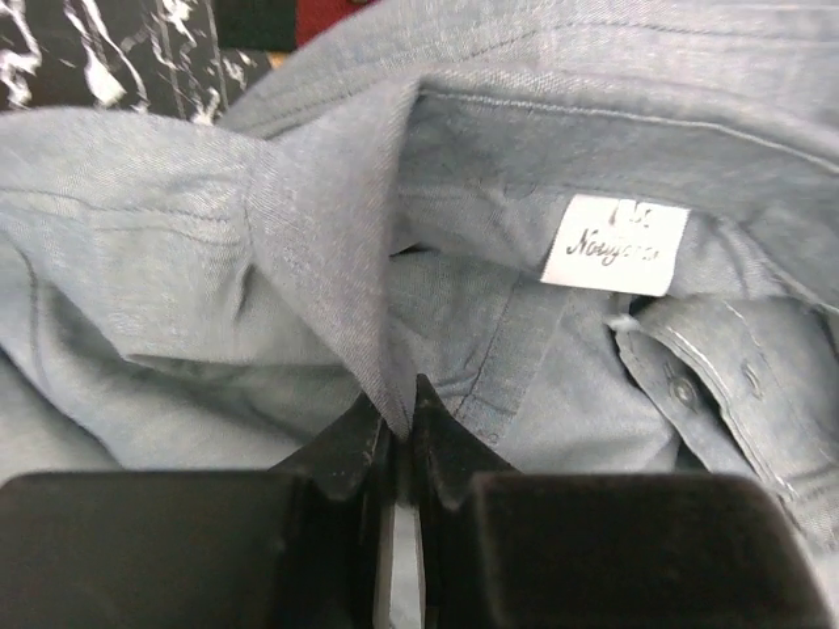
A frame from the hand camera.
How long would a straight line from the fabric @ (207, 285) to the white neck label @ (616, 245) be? 10.7 centimetres
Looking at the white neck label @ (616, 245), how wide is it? 3.2 centimetres
